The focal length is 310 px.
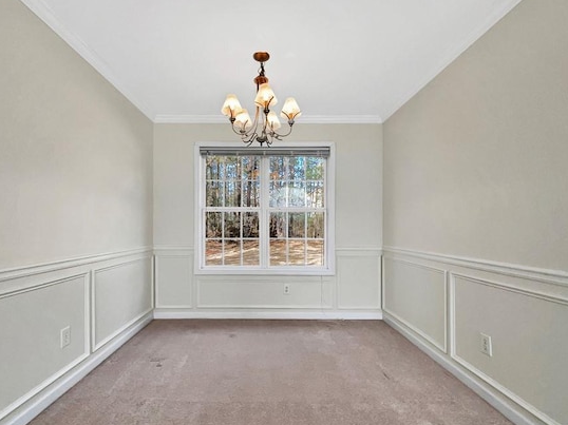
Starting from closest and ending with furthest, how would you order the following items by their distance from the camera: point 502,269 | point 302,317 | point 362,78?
1. point 502,269
2. point 362,78
3. point 302,317

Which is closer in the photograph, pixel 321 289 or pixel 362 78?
pixel 362 78

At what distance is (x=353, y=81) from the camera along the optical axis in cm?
291

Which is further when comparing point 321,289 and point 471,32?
point 321,289

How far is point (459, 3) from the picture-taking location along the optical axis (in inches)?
77.3

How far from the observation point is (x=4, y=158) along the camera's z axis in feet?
5.14

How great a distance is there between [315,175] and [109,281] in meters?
2.58

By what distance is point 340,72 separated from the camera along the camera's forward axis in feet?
8.92

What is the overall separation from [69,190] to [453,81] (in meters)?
2.95

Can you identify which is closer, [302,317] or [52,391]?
[52,391]

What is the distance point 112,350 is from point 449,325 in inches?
112

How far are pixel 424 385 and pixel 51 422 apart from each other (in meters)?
2.41

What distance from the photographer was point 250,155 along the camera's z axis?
3798 mm

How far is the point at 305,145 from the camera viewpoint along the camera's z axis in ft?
12.4

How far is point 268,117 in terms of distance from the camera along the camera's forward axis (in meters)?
2.32

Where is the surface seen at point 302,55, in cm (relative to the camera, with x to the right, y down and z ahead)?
(13, -121, 243)

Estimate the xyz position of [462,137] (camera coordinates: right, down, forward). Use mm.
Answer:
(1292, -539, 2338)

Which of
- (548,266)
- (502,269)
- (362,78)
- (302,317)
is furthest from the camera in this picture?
(302,317)

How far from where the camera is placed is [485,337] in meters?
2.06

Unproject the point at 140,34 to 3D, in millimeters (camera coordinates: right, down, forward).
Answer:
(-994, -1227, 2111)

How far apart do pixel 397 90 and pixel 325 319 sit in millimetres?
2617

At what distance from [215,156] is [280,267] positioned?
1.60 m

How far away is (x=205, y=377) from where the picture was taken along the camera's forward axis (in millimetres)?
2214
